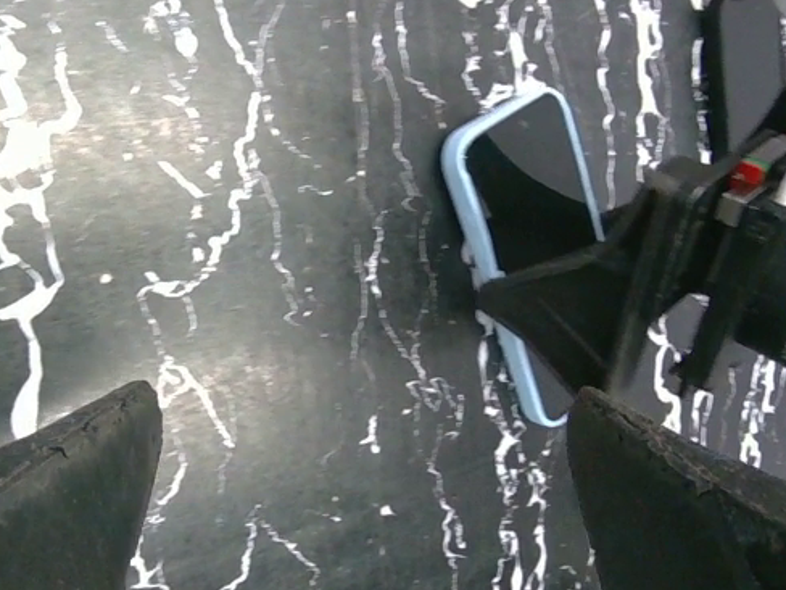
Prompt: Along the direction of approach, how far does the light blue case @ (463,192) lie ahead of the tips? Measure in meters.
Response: Around 0.141m to go.

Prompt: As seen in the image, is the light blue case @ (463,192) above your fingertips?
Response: Yes.

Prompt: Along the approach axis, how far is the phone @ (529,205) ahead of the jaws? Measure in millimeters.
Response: About 152mm.

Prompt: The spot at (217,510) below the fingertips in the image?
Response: Yes.

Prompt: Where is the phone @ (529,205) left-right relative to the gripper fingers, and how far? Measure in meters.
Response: For the phone @ (529,205): 0.071m right.

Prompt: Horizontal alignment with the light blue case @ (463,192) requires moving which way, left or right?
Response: Right, that's it.

